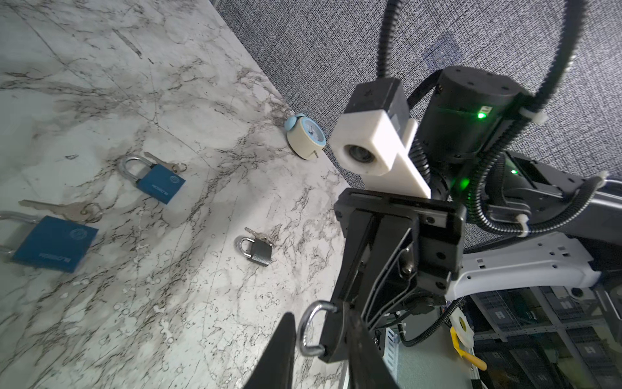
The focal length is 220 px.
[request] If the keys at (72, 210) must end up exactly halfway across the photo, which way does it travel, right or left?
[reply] right
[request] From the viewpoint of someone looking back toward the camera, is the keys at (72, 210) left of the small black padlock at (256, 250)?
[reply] no
